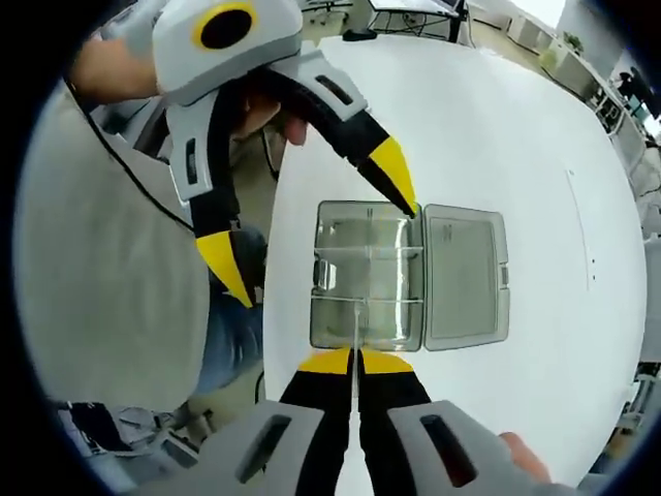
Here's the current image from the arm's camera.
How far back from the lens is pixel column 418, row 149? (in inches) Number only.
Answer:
11.7
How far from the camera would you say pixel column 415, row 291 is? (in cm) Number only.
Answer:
24.1
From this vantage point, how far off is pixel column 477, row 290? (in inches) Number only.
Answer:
9.3
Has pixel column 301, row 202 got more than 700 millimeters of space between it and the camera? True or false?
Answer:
false
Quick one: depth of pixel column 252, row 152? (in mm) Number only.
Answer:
1228
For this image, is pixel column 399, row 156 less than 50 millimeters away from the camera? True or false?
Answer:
false
